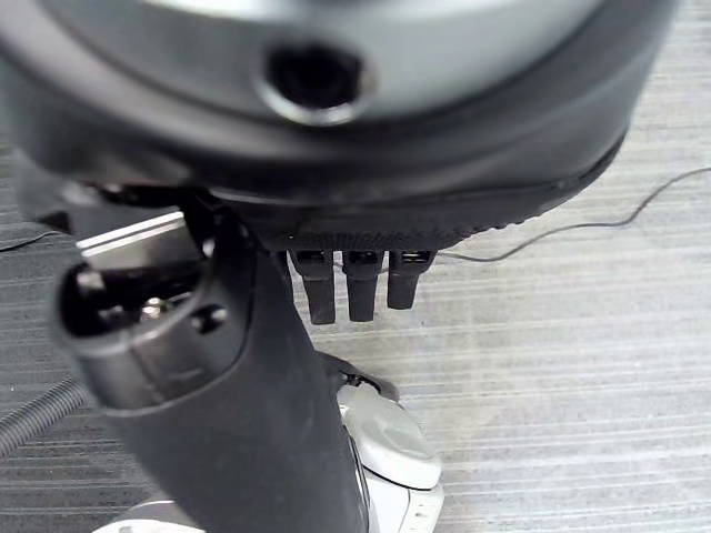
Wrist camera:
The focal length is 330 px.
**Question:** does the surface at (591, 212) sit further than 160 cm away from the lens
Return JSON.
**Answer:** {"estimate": false}

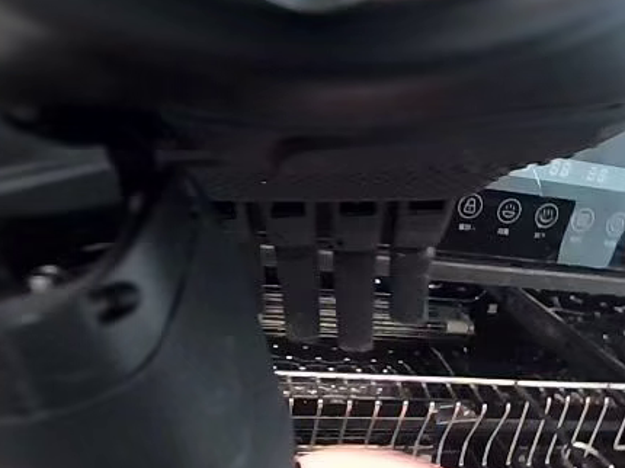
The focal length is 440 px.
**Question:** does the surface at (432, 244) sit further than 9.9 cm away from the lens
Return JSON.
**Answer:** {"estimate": true}

